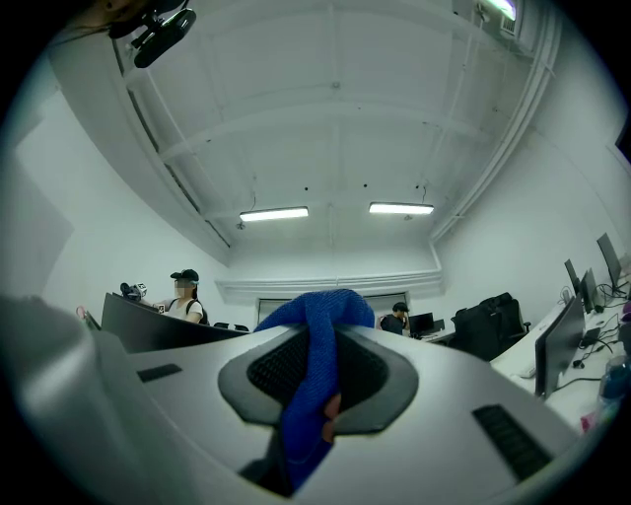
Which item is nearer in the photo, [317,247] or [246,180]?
[246,180]

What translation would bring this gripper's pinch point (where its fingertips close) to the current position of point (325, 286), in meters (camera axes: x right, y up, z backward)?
(0.128, -0.661, -2.935)

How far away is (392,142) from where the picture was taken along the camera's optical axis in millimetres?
1830

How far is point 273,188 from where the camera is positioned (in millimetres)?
2590

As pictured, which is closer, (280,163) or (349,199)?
(280,163)

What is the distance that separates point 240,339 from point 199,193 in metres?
3.669

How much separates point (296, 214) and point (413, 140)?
219.9cm

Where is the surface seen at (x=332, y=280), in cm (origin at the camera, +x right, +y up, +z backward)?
(25.6, -57.4, -295.8)

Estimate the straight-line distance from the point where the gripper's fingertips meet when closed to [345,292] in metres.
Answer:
0.035

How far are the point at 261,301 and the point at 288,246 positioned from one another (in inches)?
59.47

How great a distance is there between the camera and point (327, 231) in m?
3.466

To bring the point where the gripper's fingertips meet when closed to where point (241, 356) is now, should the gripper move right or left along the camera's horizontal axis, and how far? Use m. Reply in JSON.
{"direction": "left", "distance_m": 0.029}

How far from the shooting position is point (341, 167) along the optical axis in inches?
89.04

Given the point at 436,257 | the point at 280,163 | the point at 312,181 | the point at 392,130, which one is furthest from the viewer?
the point at 436,257

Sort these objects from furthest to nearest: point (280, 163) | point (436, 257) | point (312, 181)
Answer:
point (436, 257)
point (312, 181)
point (280, 163)

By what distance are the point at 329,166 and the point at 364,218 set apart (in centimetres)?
135.3

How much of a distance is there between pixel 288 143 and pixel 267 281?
2617mm

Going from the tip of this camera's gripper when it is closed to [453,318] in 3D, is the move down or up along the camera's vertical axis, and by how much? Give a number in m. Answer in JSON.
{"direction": "down", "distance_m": 0.463}

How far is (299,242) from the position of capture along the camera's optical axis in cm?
359.5

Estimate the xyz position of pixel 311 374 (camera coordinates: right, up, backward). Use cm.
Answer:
(-0.7, -8.9, -9.0)

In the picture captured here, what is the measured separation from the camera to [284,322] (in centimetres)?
10.4

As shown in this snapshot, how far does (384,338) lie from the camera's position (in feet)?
0.244

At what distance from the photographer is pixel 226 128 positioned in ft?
4.955

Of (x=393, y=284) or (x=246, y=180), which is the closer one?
(x=246, y=180)

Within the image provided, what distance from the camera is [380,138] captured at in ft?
5.930

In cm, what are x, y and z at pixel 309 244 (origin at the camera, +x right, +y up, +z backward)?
(-26.1, 19.1, -355.0)

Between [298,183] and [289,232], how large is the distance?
4.202 feet
